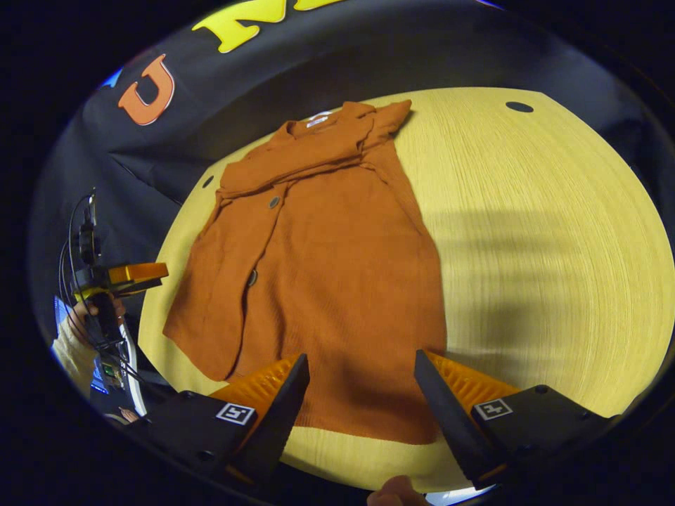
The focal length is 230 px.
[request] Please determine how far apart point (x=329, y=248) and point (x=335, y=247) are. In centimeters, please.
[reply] 0.8 cm
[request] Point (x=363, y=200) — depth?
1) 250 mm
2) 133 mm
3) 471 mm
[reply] 1
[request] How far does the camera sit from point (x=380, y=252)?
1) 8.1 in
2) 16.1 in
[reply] 1
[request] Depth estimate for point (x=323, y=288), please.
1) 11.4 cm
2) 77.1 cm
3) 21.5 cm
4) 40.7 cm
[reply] 3
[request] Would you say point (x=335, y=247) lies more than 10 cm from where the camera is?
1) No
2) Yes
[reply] 2
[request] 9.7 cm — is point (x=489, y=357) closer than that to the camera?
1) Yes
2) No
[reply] 2
